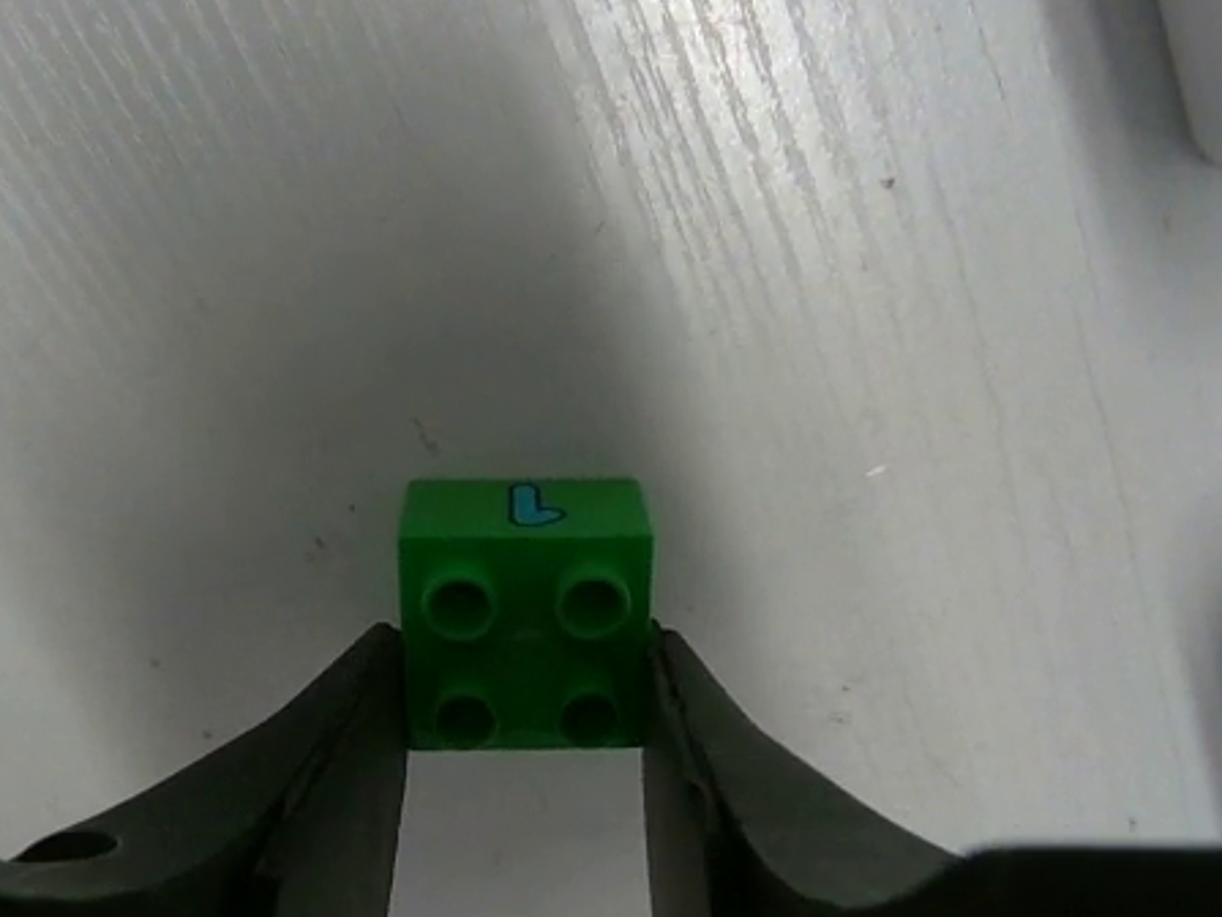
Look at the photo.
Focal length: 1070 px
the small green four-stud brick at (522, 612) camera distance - 5 inches
